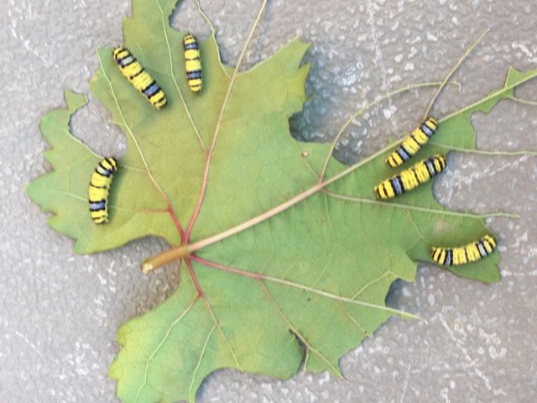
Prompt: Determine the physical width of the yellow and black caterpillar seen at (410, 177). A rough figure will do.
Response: 4 mm

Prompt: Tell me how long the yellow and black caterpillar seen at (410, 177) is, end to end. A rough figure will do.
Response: 16 mm

